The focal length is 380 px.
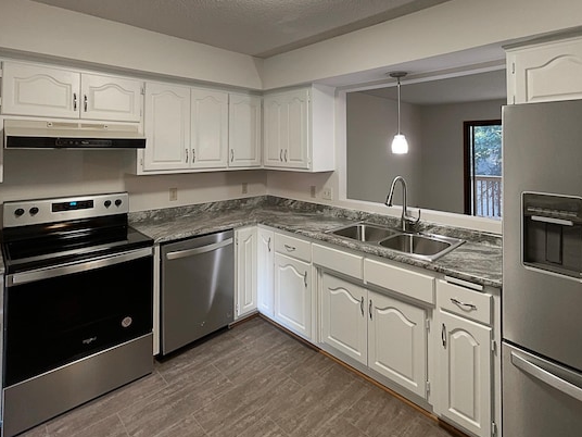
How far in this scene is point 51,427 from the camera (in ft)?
6.92

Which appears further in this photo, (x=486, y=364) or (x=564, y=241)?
(x=486, y=364)

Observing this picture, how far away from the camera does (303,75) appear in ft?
10.2

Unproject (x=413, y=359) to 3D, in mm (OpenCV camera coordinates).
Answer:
(714, 822, 2163)

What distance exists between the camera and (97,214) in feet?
9.29

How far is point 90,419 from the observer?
2175 millimetres

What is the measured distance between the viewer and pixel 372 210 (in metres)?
3.15

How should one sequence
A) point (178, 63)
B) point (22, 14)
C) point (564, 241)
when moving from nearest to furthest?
point (564, 241), point (22, 14), point (178, 63)

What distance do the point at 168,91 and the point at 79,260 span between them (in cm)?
149

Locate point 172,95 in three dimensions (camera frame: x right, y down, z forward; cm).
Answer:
(-93, -96, 304)

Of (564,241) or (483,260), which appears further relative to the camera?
(483,260)

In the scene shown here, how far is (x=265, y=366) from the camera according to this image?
8.88 ft

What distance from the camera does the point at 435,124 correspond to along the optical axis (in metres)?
6.25

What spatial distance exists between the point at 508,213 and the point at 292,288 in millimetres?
1813

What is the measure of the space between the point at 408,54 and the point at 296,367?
221 centimetres

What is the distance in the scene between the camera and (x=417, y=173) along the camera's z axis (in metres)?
6.41

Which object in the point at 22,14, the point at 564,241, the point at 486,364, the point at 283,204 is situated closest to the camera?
the point at 564,241

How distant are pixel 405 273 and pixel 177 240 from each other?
5.26ft

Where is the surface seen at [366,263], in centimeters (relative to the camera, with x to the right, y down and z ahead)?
(47, 28, 236)

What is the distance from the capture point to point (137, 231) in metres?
2.86

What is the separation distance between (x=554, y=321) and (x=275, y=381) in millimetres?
1742

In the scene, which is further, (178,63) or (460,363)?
(178,63)

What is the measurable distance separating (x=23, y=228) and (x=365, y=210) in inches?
97.9
